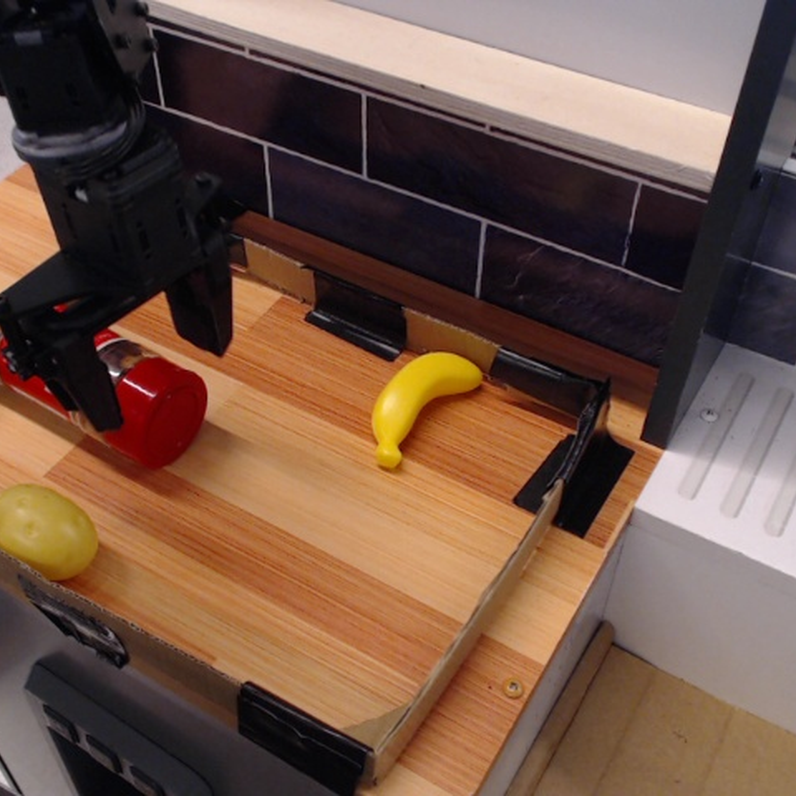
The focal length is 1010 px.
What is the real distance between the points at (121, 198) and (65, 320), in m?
0.065
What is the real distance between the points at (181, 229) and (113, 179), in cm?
3.3
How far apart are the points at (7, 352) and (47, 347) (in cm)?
1.4
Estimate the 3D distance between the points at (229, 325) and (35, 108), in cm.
11.9
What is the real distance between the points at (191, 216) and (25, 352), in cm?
7.3
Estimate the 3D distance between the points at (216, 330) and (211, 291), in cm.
2.0
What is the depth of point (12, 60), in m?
0.301
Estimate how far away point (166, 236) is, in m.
0.327
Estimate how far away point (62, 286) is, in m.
0.337
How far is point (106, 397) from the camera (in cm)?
36.3
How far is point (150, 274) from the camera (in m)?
0.328
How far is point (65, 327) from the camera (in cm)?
34.4
